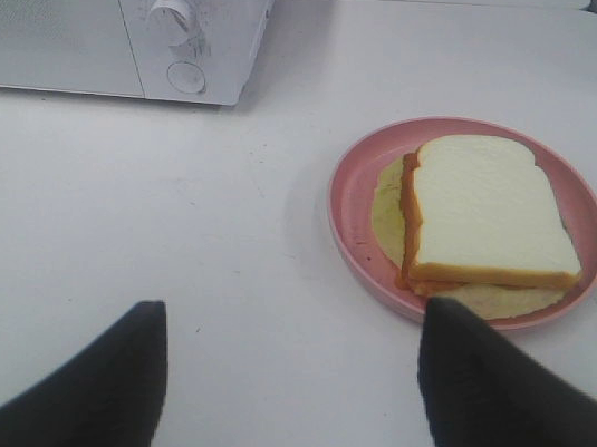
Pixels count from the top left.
lateral delta fingertips to the sandwich at (x=489, y=222)
In inches, please. Round it. Say it as you would aloud. -> right six inches
What is the forward (approach-axis) distance from the jaw tips to the round pink plate at (x=589, y=211) (inches)? Round it. Say it as you would aloud. -> twelve inches
How far does the round pink plate at (x=589, y=211) sit to either side of the jaws (inches)? Round it. Say it as you would aloud. -> right nine inches
